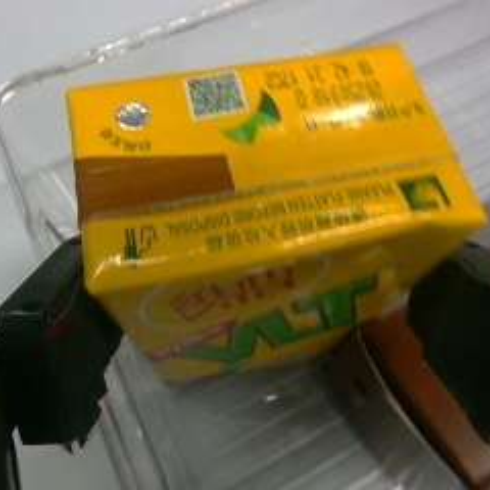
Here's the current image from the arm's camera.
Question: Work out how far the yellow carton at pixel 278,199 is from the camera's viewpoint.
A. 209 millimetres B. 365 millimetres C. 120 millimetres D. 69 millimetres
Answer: D

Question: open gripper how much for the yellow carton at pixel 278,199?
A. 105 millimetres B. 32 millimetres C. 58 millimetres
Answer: C

